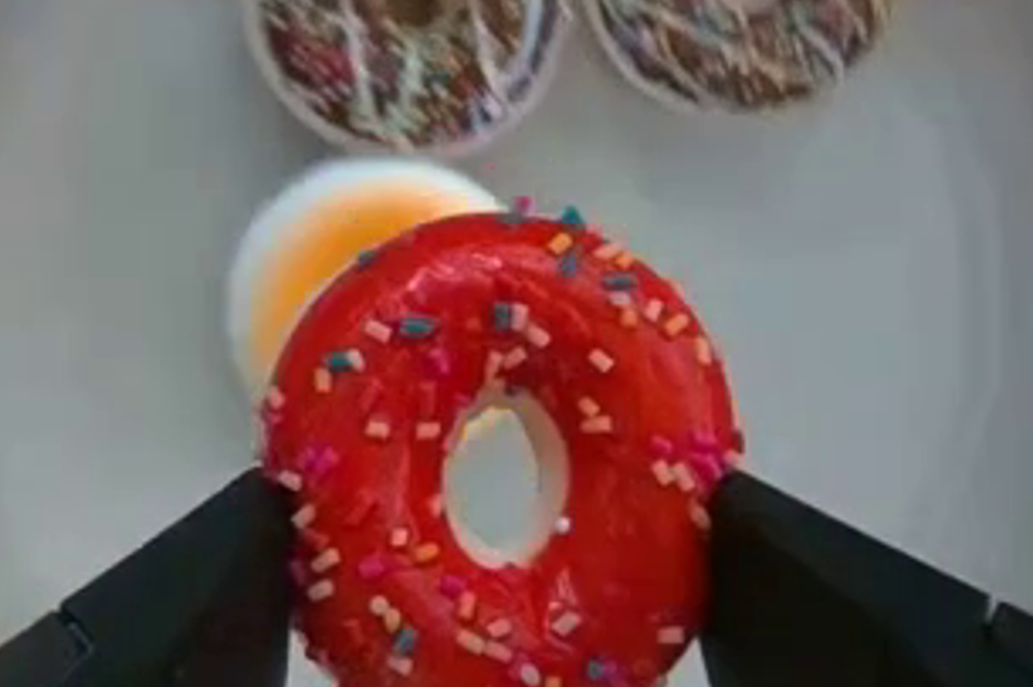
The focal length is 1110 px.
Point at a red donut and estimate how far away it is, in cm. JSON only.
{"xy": [499, 309], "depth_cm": 9.9}
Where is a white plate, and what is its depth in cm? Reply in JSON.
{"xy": [912, 231], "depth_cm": 18.4}
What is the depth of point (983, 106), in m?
0.18
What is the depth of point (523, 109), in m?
0.17
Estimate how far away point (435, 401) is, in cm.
9.8
